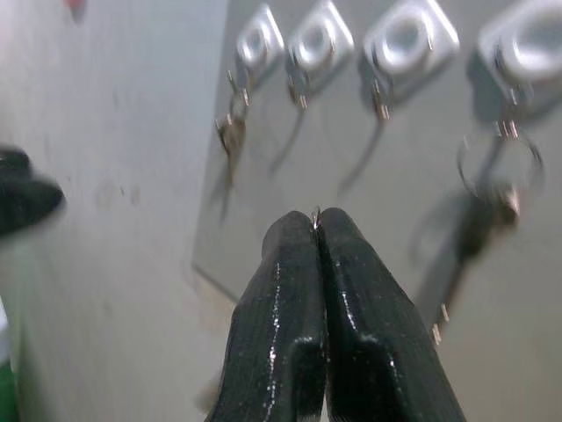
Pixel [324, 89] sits 8.6 inches from the camera.
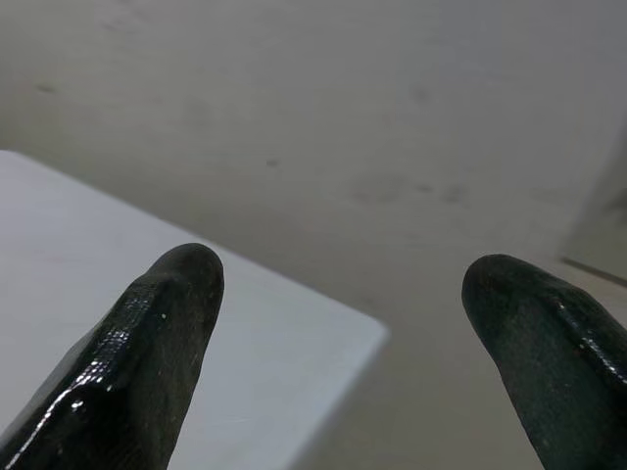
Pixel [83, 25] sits 30.8 inches from the camera.
